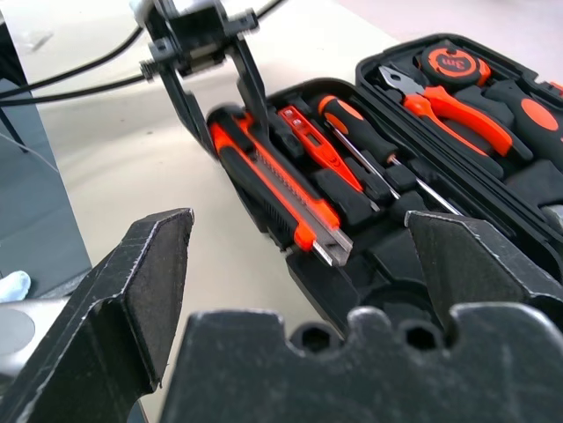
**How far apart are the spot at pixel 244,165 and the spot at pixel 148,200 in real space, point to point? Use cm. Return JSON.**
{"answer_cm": 9.4}

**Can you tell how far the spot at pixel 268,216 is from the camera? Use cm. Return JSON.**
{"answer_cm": 23.4}

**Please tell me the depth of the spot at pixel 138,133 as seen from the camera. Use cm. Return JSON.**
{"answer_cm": 33.2}

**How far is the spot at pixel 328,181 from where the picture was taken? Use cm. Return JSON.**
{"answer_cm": 25.6}

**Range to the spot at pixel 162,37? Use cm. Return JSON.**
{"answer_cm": 23.6}

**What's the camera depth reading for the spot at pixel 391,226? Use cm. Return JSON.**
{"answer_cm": 24.4}

